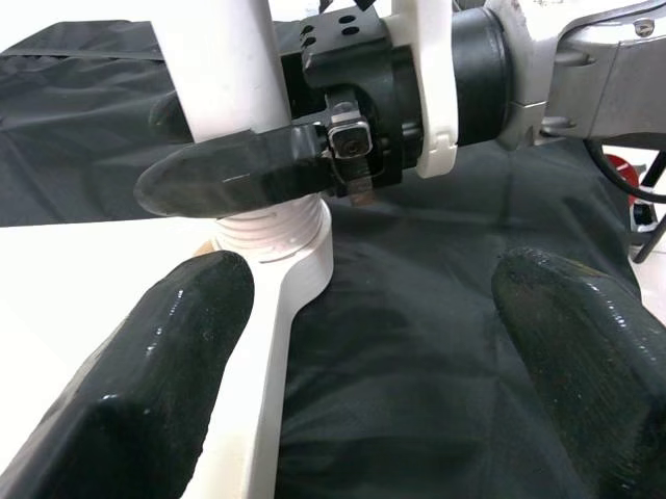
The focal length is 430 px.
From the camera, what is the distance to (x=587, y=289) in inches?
2.75

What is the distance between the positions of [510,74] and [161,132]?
0.439 ft

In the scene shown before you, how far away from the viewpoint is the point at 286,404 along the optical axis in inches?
8.00

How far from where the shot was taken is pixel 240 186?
0.13 m

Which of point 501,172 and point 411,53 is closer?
point 411,53

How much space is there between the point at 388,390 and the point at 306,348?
1.89 inches

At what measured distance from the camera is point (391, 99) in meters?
0.13

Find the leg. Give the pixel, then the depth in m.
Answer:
(225, 62), 0.134 m

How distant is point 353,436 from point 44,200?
0.947ft

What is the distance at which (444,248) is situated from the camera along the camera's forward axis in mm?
260

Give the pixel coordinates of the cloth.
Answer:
[417, 343]

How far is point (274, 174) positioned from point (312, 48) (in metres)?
0.04

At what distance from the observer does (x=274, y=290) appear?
0.20 m

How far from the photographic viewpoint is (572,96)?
138mm

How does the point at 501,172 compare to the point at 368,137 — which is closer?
the point at 368,137

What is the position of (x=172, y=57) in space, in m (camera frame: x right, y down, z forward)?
(-0.053, -0.062, 0.137)

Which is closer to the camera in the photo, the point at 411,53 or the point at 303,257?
the point at 411,53

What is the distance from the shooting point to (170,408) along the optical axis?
60 mm

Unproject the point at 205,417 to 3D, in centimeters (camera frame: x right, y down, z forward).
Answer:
(-2.3, 3.0, 7.4)
